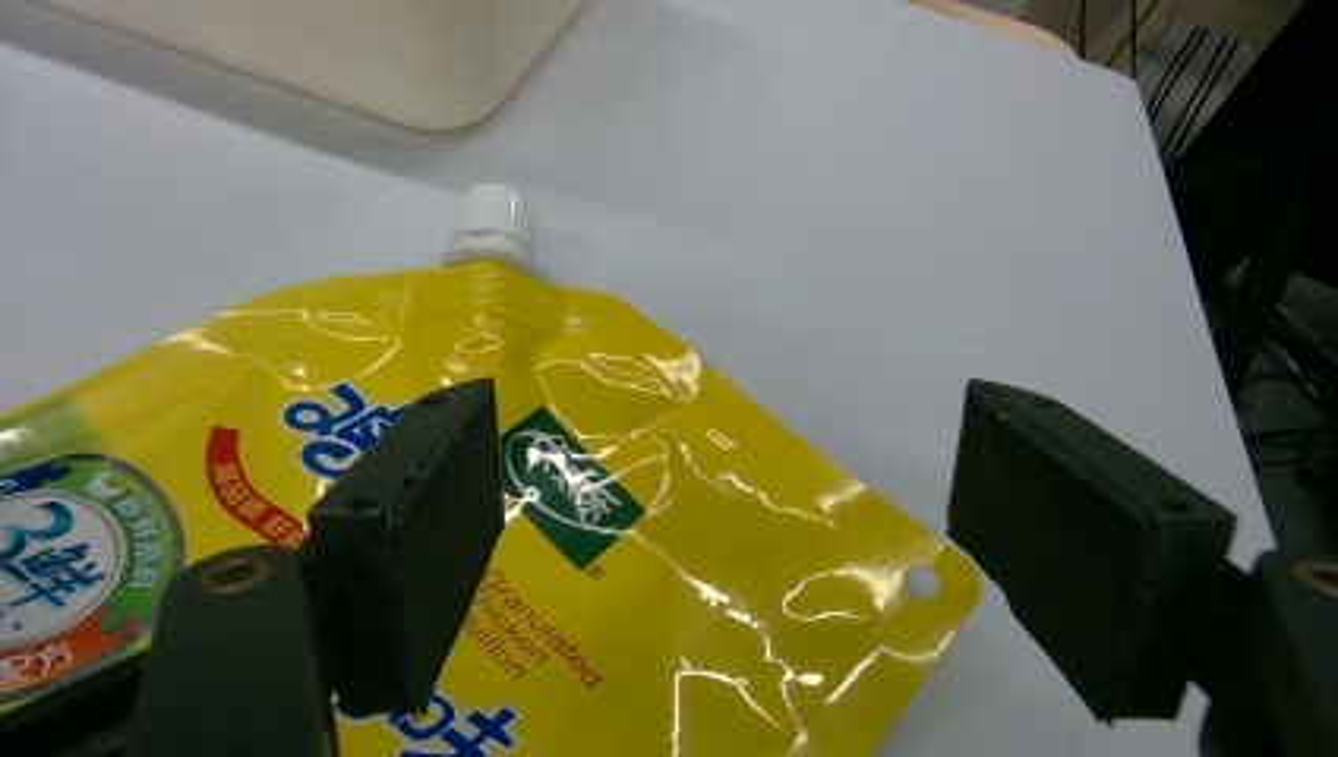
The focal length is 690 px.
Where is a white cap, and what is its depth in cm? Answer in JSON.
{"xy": [493, 219], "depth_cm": 16.1}
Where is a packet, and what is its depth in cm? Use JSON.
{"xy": [705, 622], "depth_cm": 13.1}
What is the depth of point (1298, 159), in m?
0.914
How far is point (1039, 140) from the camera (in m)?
0.269
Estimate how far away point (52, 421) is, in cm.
12.4
